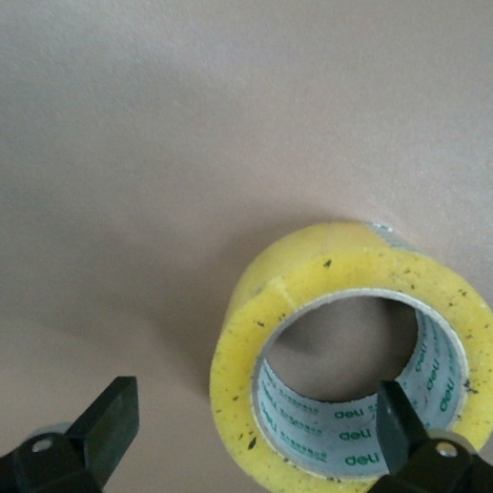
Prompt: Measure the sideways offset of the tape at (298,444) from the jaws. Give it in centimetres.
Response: 1.6 centimetres right

